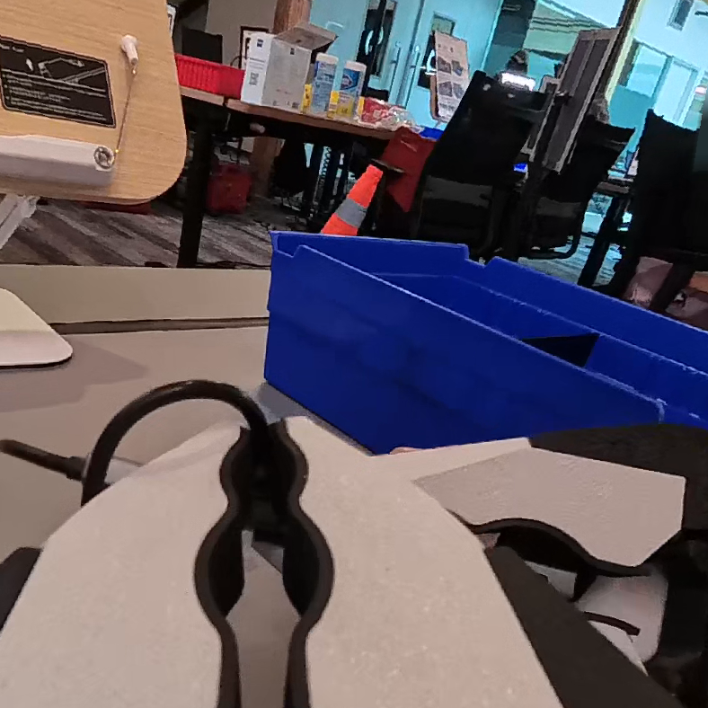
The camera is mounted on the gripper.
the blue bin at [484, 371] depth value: 383 millimetres.
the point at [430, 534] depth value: 96 millimetres.
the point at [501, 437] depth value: 380 millimetres.
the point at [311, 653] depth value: 74 millimetres.
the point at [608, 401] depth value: 335 millimetres.
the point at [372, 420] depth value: 449 millimetres.
